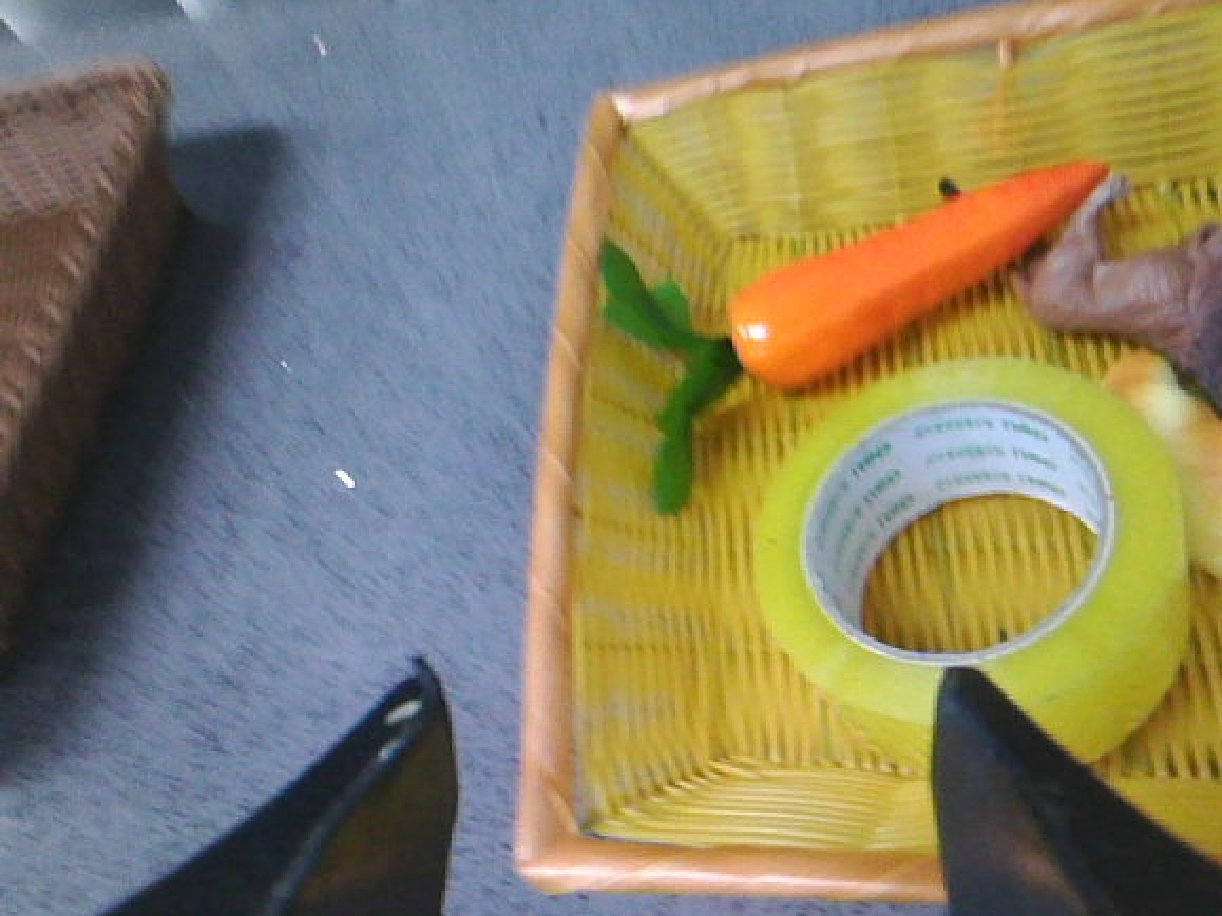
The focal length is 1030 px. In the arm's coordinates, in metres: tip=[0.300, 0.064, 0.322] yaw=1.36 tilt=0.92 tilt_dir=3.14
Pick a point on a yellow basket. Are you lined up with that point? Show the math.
Yellow basket: pixel (686, 765)
Where the gripper would land, going straight down: (856, 904)
Gap right in the picture ≈ -0.049 m
Gap up in the picture ≈ 0.045 m
Picture right, in the arm's axes = (cos(yaw), sin(yaw)) = (cos(1.36), sin(1.36)) = (0.209, 0.978)
Picture up, in the arm's axes = (-sin(yaw), cos(yaw)) = (-0.978, 0.209)
Move = gap right · picture right + gap up · picture up = -0.049 · (0.209, 0.978) + 0.045 · (-0.978, 0.209) = (-0.054, -0.039) m
Target = tip + move = (0.300, 0.064) + (-0.054, -0.039) = (0.246, 0.025) m
Length of the move = √((-0.054)² + (-0.039)²) = 0.067 m
Lined up (within 0.02 m)? 0.067 ≥ 0.02, so no
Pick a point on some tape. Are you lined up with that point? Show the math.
Tape: pixel (931, 437)
Where the gripper would land, going straight down: (856, 904)
Gap right in the picture ≈ 0.034 m
Gap up in the picture ≈ 0.127 m
Picture right, in the arm's axes = (cos(yaw), sin(yaw)) = (cos(1.36), sin(1.36)) = (0.209, 0.978)
Picture up, in the arm's axes = (-sin(yaw), cos(yaw)) = (-0.978, 0.209)
Move = gap right · picture right + gap up · picture up = 0.034 · (0.209, 0.978) + 0.127 · (-0.978, 0.209) = (-0.117, 0.060) m
Target = tip + move = (0.300, 0.064) + (-0.117, 0.060) = (0.183, 0.124) m
Length of the move = √((-0.117)² + 0.060²) = 0.131 m
Lined up (within 0.02 m)? 0.131 ≥ 0.02, so no
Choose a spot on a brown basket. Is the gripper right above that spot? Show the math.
Brown basket: pixel (91, 210)
Where the gripper would land, going straight down: (856, 904)
Gap right in the picture ≈ -0.285 m
Gap up in the picture ≈ 0.287 m
Picture right, in the arm's axes = (cos(yaw), sin(yaw)) = (cos(1.36), sin(1.36)) = (0.209, 0.978)
Picture up, in the arm's axes = (-sin(yaw), cos(yaw)) = (-0.978, 0.209)
Move = gap right · picture right + gap up · picture up = -0.285 · (0.209, 0.978) + 0.287 · (-0.978, 0.209) = (-0.340, -0.219) m
Target = tip + move = (0.300, 0.064) + (-0.340, -0.219) = (-0.040, -0.155) m
Length of the move = √((-0.340)² + (-0.219)²) = 0.404 m
Lined up (within 0.02 m)? 0.404 ≥ 0.02, so no
